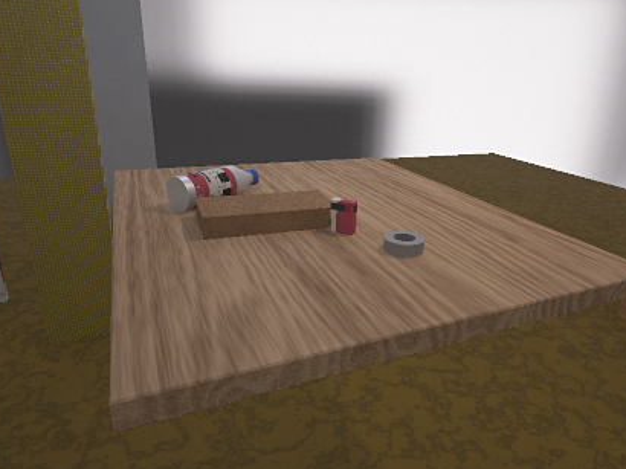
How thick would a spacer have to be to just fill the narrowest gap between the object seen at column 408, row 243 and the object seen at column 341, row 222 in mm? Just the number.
59
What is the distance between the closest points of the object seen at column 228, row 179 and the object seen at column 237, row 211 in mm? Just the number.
17
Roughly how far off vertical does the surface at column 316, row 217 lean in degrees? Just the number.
1
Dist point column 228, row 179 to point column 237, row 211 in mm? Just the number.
156
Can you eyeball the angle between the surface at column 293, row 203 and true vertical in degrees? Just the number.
88
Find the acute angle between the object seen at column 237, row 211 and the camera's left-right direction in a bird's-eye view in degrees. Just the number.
18
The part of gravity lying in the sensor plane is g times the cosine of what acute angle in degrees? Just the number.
21
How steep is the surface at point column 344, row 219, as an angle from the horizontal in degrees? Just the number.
89
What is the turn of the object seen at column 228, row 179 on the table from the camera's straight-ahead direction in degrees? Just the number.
39
